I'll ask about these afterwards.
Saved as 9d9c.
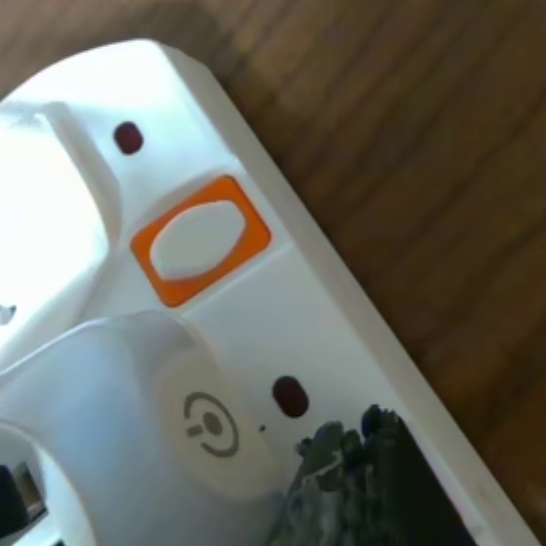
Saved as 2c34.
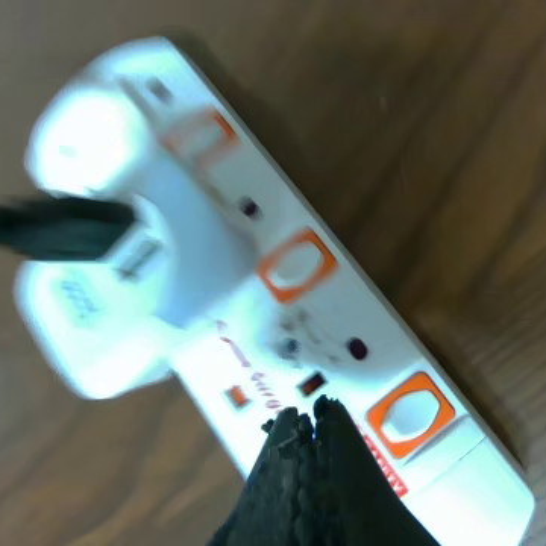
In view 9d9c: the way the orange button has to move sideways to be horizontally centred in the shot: right.
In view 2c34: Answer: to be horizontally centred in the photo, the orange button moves left.
